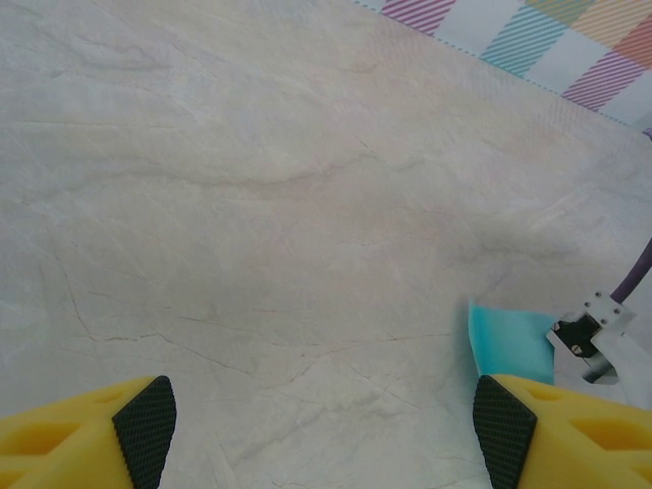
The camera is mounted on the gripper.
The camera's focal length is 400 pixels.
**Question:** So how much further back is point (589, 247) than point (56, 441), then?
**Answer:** Approximately 395 mm.

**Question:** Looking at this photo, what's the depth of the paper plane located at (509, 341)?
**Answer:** Approximately 296 mm.

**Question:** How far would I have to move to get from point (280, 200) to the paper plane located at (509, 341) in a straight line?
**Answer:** Approximately 205 mm.

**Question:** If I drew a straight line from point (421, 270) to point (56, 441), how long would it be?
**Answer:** Approximately 305 mm.

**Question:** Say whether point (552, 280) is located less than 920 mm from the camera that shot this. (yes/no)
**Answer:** Yes.

